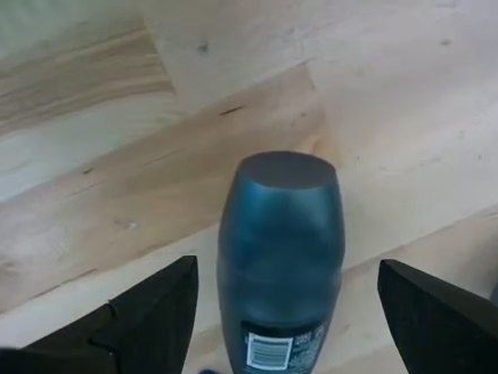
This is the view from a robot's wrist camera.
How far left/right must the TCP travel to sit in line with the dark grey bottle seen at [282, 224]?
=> 0.1in to the left
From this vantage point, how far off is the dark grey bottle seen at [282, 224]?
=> 4.3in
